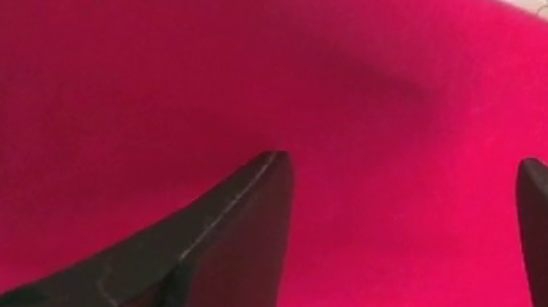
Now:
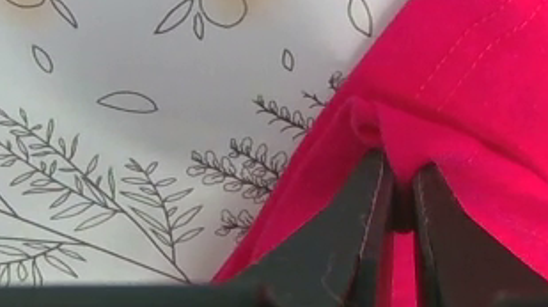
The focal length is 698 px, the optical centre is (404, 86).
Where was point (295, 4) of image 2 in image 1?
out of view
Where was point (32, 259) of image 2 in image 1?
out of view
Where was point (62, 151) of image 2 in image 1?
out of view
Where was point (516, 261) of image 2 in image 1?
on the gripper
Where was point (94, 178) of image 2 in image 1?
out of view
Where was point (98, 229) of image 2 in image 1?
out of view
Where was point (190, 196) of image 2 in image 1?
out of view
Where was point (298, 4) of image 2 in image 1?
out of view
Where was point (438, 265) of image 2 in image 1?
on the gripper
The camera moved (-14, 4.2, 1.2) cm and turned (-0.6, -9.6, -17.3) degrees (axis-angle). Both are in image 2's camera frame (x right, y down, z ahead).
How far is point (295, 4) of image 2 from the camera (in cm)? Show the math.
Same point in image 1: out of view, so can't triangulate
Depth ≈ 13.9 cm
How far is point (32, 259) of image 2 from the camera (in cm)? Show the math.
Same point in image 1: out of view, so can't triangulate
Depth ≈ 15.4 cm
